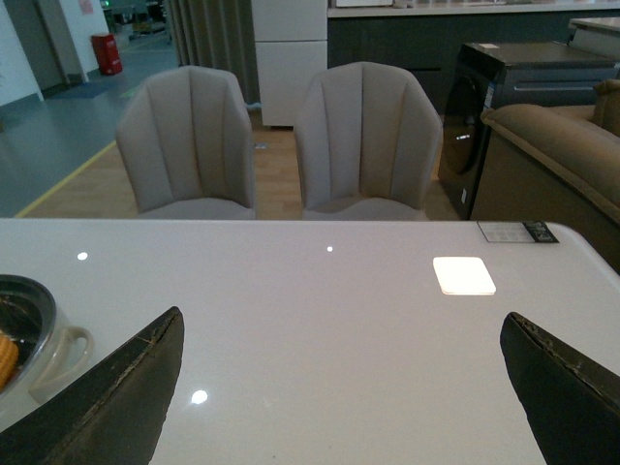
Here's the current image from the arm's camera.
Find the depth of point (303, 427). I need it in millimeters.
That's 428 mm.
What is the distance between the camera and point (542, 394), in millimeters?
I'd say 84 mm.
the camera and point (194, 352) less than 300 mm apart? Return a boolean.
false
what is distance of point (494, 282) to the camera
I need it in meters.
It's roughly 0.646 m from the lens.
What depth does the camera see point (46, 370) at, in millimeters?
Somewhere near 358 mm.
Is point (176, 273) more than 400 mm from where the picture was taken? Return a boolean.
true
